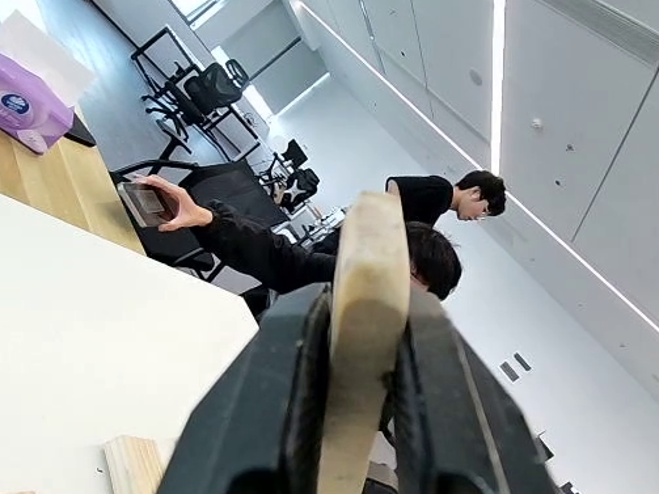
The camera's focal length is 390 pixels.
Q1. Distance from camera: which is greater, the point at (x=9, y=112) or the point at (x=26, y=249)?
A1. point at (x=9, y=112)

Q2. The point at (x=62, y=156) — depth, in cm?
A2. 65.1

Q3. Not the pixel distance, the real one: how far is the point at (x=385, y=288) from the point at (x=62, y=156), in cm?
A3. 73.8

Q4. How far away from the viewer does the point at (x=640, y=22) sit, in cm?
A4. 170.7

Q5. I'd like the distance from the camera to the point at (x=385, y=288). Measure in cm.
A5. 7.0

